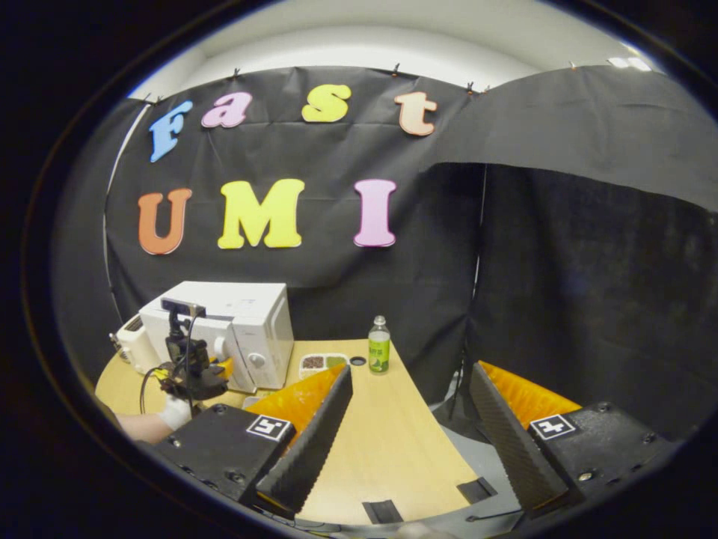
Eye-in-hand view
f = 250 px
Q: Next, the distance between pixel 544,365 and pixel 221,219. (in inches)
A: ~54.7 in
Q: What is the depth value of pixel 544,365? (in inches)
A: ~23.6 in
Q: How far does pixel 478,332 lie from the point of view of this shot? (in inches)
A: ~37.8 in
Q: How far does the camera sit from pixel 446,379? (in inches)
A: ~46.3 in
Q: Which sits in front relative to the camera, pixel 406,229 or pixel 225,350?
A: Pixel 225,350
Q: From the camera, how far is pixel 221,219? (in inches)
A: ~33.3 in
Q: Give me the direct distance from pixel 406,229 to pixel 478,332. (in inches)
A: ~24.3 in
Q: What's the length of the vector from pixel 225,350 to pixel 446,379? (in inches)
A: ~46.6 in
